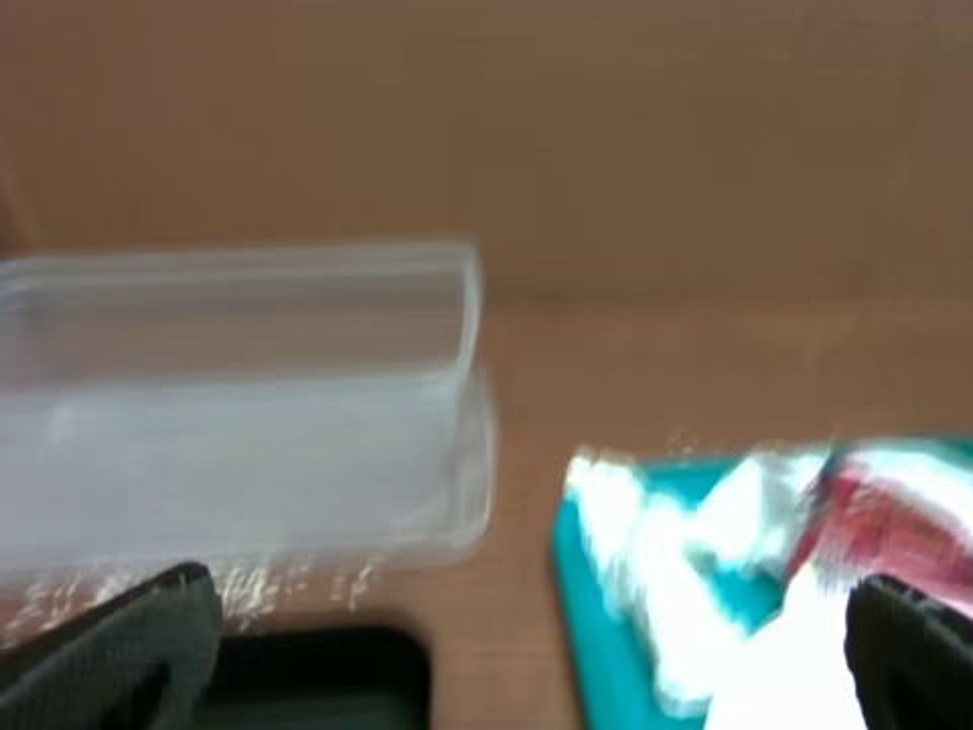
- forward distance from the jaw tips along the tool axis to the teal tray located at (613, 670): 12.2 centimeters.
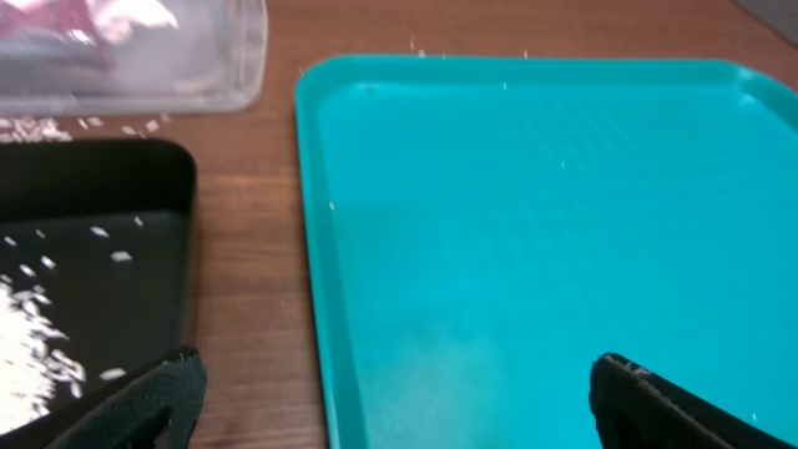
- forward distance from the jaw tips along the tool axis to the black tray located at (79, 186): 10.3 centimeters.
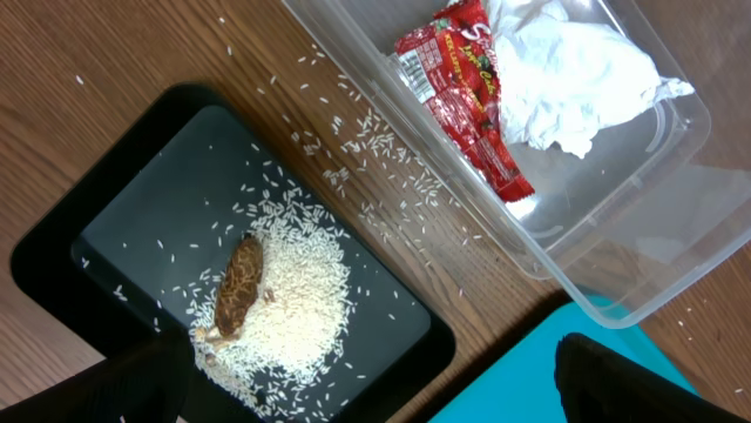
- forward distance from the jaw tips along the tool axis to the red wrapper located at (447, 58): 19.5 centimeters.
